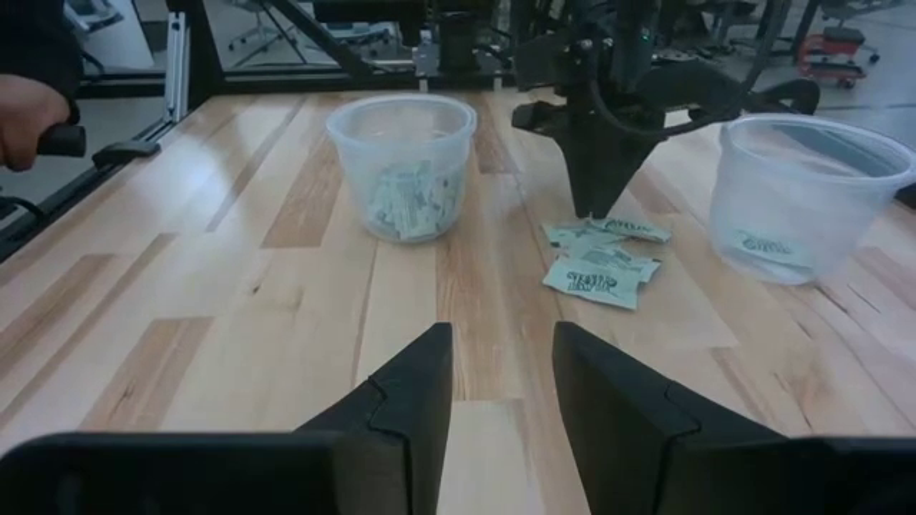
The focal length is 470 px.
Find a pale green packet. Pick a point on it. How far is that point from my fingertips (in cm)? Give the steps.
Where the fingertips would meet: at (505, 337), depth ~ 10.9 cm
Pale green packet: at (603, 285), depth ~ 30.9 cm
Ahead = object depth - fingertip depth = 30.9 - 10.9 = 20.0 cm
Right of the fingertips ~ 8.5 cm
Down from the fingertips ~ -0.1 cm
Distance = sqrt(ahead**2 + right**2 + down**2) = sqrt(20.0**2 + 8.5**2 + (-0.1)**2) = 21.7 cm
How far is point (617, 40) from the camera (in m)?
0.290
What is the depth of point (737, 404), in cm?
23.7
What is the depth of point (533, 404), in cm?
23.7
